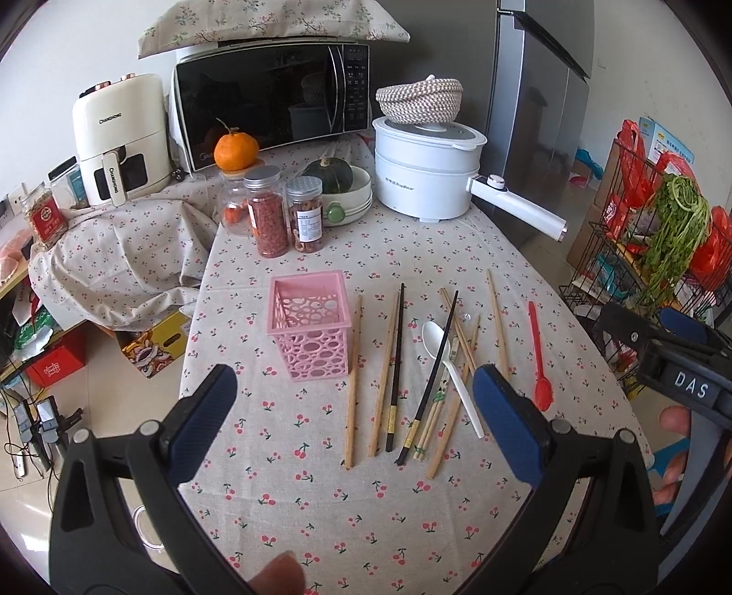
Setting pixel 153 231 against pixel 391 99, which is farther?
pixel 153 231

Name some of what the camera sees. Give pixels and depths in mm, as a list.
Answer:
- chopsticks (352,380): 309 mm
- pink holder (311,336): 257 mm

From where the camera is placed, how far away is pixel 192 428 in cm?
7.0

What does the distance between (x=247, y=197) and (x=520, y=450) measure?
1.421ft

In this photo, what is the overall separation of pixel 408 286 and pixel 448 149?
249 millimetres

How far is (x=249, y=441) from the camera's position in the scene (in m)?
0.25

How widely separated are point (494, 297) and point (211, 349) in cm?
42.0

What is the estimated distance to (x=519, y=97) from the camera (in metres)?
0.44

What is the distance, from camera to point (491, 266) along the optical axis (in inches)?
18.07

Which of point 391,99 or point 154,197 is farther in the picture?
point 154,197

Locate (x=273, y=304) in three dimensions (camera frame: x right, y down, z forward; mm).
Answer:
(-77, 16, 265)

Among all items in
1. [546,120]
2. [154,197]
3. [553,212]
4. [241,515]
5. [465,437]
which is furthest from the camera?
[553,212]

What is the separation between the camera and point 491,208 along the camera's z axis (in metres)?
0.65

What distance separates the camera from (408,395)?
0.971 ft

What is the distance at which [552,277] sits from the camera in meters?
0.90

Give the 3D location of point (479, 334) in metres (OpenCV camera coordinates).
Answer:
(0.173, 0.064, 0.356)

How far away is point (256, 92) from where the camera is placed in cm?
45.2

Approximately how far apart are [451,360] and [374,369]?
0.318 ft
